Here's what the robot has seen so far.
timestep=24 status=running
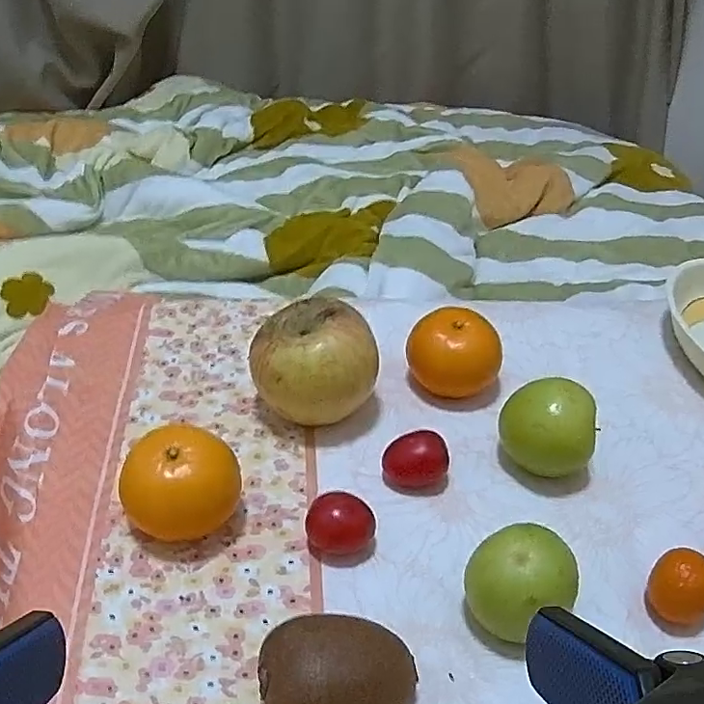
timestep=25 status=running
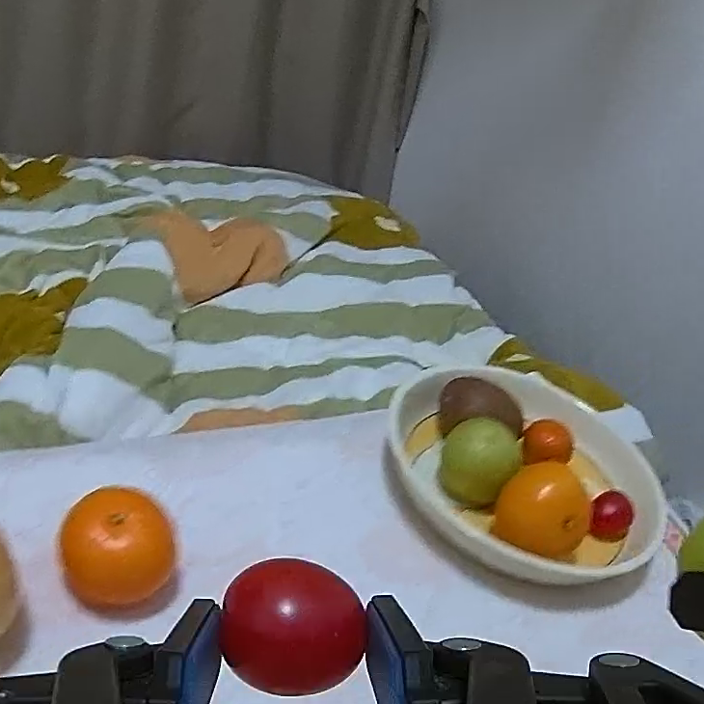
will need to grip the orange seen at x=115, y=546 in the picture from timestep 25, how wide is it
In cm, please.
About 5.6 cm.
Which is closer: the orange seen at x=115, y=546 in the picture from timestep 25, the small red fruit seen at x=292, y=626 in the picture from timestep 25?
The nearer one is the small red fruit.
